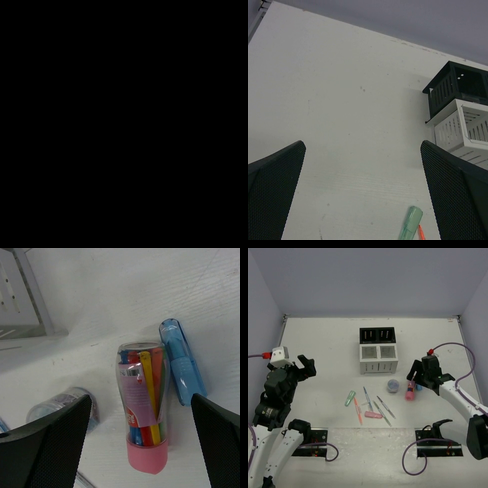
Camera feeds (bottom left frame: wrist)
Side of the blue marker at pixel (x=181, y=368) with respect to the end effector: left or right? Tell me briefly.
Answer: To center on the blue marker at pixel (x=181, y=368), the arm must translate right.
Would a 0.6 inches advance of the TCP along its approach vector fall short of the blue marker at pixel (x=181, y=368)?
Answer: yes
